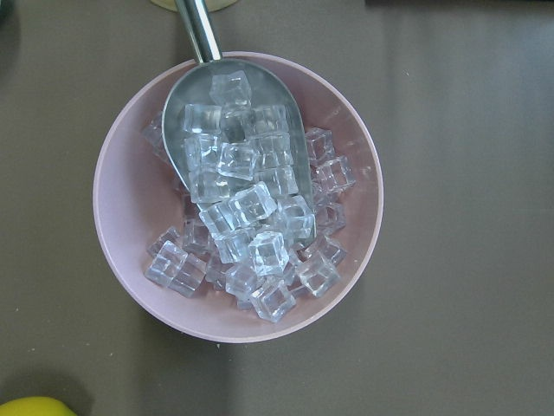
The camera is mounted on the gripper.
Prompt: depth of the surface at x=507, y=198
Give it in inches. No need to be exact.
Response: 15in

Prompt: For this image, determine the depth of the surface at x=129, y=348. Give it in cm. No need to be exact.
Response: 37cm

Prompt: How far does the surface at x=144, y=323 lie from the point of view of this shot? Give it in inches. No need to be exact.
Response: 15in

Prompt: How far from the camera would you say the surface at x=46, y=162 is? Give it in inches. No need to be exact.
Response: 15in

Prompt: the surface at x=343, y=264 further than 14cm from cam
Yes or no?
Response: Yes

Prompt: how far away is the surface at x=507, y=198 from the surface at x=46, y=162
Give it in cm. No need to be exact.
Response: 43cm

